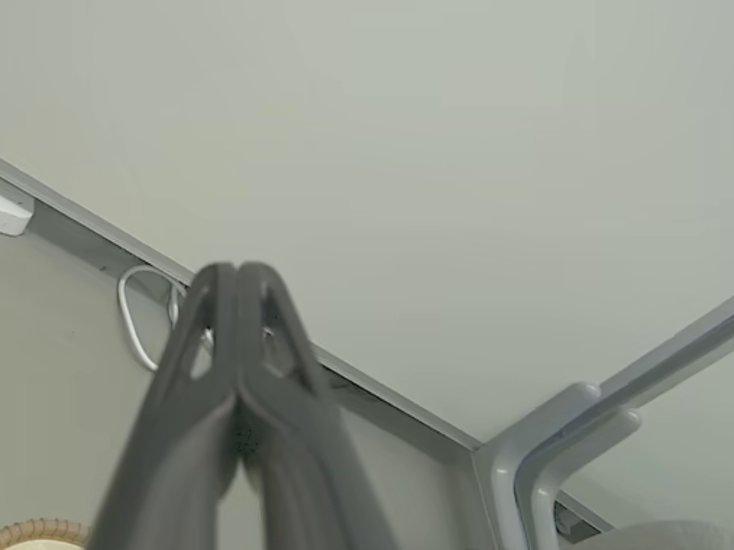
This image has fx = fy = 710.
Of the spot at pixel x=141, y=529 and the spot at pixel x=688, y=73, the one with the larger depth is the spot at pixel x=688, y=73.
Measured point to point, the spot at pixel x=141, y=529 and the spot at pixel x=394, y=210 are 70 cm apart.
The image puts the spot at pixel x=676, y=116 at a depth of 71 cm.
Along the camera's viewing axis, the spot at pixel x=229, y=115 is 68 cm out.
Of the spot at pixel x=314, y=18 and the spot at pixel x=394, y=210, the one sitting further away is the spot at pixel x=394, y=210.
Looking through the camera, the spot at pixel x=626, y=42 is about 66 cm away.
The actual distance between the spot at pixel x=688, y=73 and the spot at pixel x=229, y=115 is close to 43 cm.
